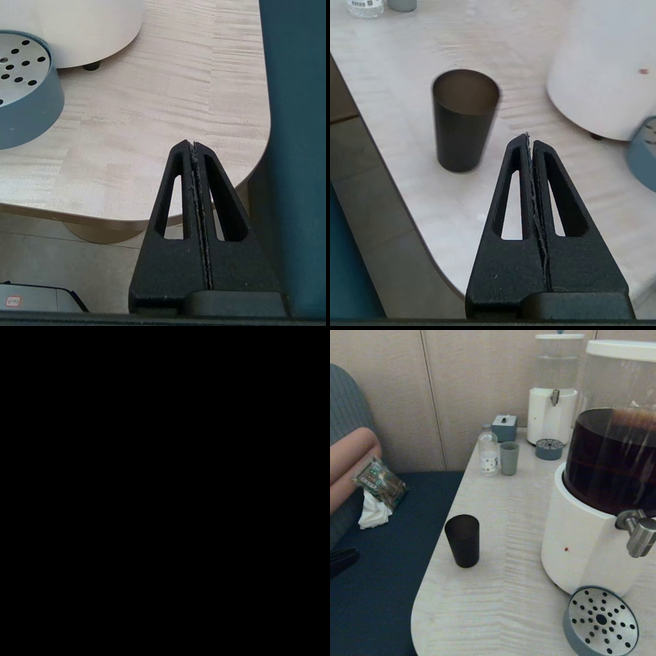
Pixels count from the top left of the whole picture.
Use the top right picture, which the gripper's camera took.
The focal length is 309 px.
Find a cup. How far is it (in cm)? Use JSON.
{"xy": [464, 119], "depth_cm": 33.2}
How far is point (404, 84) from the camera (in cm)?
52.5
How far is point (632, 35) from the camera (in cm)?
37.7
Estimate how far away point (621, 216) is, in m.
0.417
